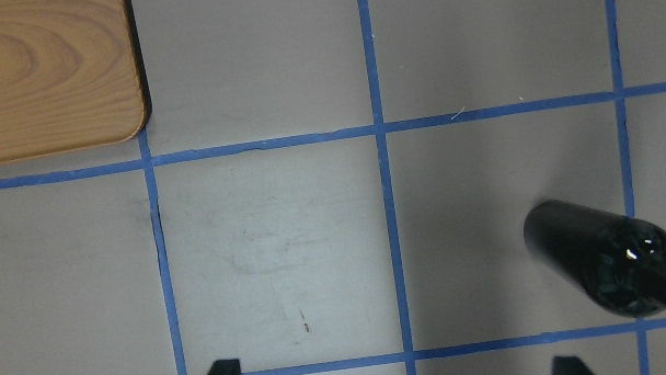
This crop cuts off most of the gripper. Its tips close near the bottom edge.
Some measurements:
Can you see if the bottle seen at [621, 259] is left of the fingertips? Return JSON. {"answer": false}
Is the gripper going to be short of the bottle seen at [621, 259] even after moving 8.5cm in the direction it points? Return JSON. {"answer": true}
